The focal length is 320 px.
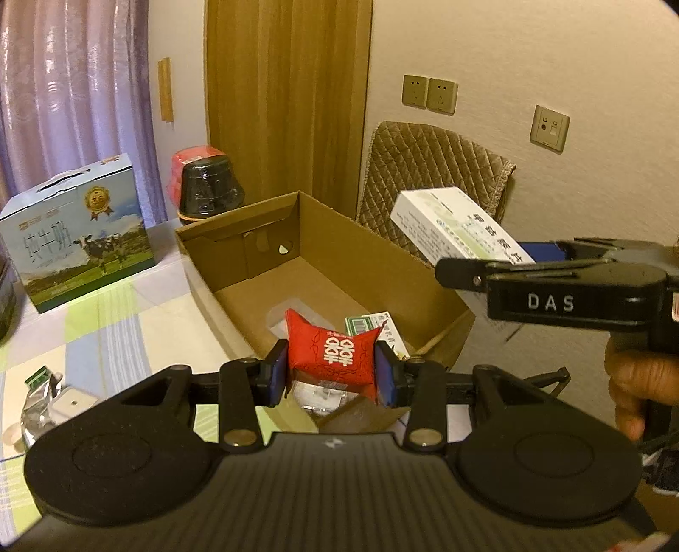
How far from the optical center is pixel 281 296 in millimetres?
488

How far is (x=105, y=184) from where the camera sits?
0.395 metres

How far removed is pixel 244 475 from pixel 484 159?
737 millimetres

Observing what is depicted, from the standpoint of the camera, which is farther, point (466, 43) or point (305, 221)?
point (466, 43)

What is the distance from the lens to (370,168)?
2.904 feet

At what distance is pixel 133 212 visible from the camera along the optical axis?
0.453 metres

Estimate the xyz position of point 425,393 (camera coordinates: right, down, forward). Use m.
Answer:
(0.025, 0.034, 0.080)

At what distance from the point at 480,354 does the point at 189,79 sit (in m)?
1.141

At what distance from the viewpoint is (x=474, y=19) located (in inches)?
20.55

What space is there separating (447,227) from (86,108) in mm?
1453

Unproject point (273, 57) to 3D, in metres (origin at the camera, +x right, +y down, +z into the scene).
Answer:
(-0.145, -0.509, 0.626)

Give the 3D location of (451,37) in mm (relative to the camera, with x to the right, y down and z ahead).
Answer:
(291, -579, 590)

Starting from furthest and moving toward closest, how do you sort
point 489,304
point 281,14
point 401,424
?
point 281,14 → point 401,424 → point 489,304

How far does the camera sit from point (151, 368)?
35.7 centimetres

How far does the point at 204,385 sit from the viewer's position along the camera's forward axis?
0.092 meters

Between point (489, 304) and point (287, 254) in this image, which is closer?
point (489, 304)

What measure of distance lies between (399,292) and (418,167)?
0.493m

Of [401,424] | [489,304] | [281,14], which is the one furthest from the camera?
[281,14]

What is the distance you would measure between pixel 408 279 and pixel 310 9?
722mm

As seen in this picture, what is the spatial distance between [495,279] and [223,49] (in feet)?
2.345

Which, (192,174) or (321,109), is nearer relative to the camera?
(192,174)

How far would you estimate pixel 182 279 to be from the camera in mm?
506

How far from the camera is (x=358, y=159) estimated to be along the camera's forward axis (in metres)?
0.985
